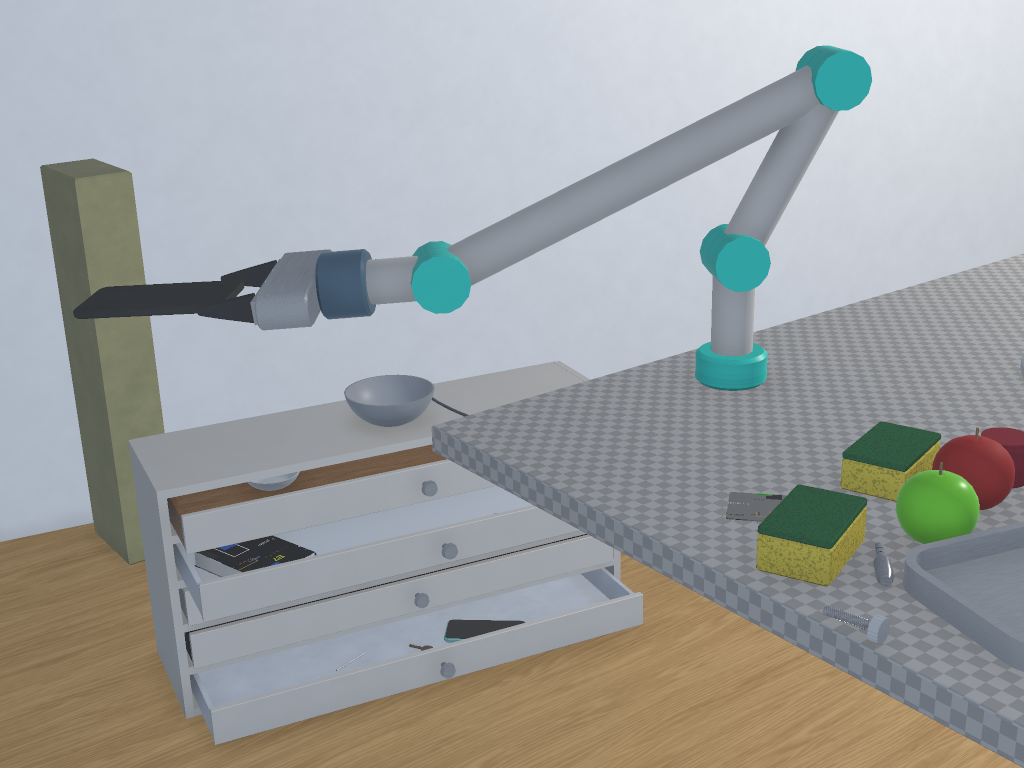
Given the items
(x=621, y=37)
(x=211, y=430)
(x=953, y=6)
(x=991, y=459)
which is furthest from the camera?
(x=953, y=6)

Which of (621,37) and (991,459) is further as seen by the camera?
(621,37)

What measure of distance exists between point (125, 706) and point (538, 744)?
2.430 ft

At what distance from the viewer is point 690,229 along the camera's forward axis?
348.8 cm

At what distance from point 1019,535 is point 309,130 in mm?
2222

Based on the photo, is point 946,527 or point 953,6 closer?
point 946,527

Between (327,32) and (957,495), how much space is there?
2215mm

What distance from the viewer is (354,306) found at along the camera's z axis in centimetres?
128.9

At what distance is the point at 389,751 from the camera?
2158 millimetres

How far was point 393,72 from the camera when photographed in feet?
9.844

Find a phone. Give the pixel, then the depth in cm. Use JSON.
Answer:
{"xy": [156, 299], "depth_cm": 131.6}

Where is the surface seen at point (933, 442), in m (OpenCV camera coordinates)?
(0.375, 0.052, 1.159)

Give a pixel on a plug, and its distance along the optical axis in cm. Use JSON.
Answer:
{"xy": [883, 566], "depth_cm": 99.0}

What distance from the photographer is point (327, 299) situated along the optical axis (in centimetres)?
128.4

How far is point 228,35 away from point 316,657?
1348mm

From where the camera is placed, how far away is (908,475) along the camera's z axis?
1.118m

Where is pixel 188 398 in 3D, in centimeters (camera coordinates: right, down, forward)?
(-75.0, 3.4, 302.0)

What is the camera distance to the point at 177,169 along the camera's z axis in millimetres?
2853

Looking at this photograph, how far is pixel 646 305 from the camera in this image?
11.483ft
